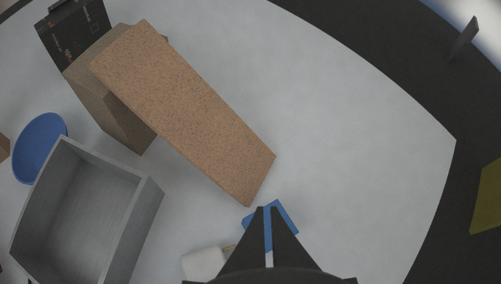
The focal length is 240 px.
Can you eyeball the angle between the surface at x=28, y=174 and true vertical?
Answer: Approx. 41 degrees
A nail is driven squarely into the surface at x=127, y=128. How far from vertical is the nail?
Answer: Approx. 90 degrees
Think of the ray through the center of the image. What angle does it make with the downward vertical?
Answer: Approx. 29 degrees
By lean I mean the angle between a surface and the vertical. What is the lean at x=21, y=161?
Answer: Approx. 32 degrees
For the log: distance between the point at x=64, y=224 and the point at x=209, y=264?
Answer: Approx. 198 millimetres
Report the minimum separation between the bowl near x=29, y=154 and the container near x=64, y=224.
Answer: Approx. 9 millimetres
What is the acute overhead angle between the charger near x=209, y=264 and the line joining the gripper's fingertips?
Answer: Approx. 22 degrees
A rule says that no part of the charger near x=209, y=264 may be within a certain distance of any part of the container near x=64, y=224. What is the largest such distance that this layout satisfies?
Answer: Approx. 48 millimetres
